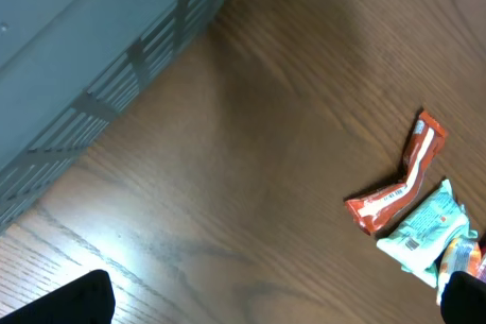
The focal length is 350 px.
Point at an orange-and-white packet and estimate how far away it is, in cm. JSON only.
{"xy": [375, 208], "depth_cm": 39.3}
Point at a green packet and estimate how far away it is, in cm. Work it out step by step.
Pixel: (436, 222)
Opposite edges: (402, 267), (464, 209)
Size in pixels = sqrt((464 - 402)^2 + (267 - 209)^2) = 85 px
Physical size: about 10.6 cm
Distance = focal length * physical size / size in pixels = 350 * 10.6 / 85 = 43.6 cm
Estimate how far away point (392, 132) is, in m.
0.42
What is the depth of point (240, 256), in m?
0.37
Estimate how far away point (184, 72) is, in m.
0.35
